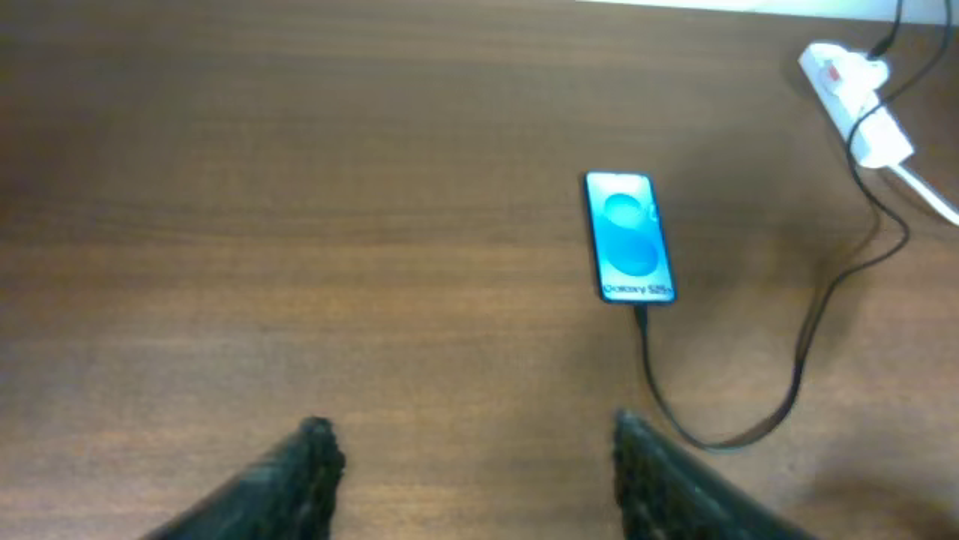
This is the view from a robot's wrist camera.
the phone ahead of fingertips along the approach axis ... 36 cm
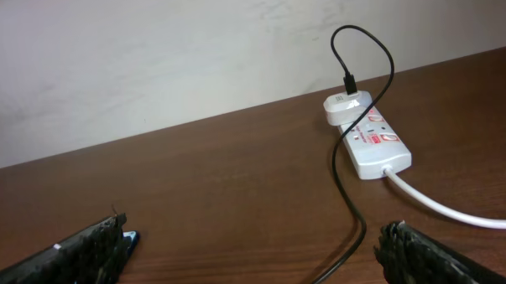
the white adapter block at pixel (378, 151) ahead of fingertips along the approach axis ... 23 cm
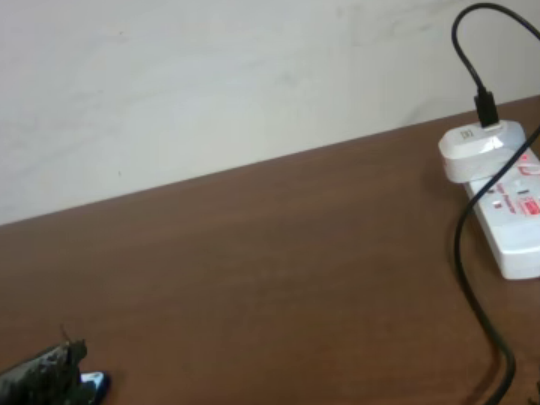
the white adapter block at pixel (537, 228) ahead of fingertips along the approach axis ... 23 cm
